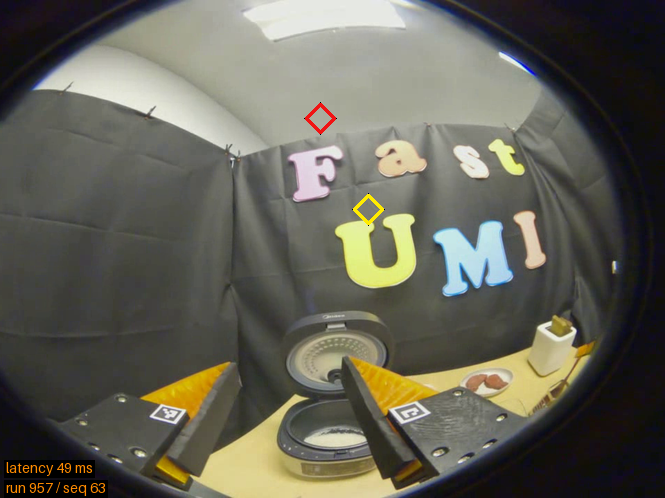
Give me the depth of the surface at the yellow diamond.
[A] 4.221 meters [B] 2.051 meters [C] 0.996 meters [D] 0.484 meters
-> C
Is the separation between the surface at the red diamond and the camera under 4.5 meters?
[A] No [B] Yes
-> B
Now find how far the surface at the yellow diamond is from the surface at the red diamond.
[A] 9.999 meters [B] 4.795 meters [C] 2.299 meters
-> C
